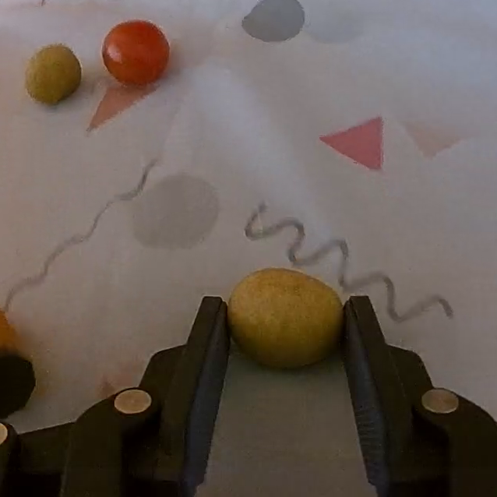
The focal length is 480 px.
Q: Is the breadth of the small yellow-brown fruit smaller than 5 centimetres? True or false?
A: True
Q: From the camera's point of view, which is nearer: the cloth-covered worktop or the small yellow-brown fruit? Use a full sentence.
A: The cloth-covered worktop and the small yellow-brown fruit differ in depth, and the closer of them is the small yellow-brown fruit.
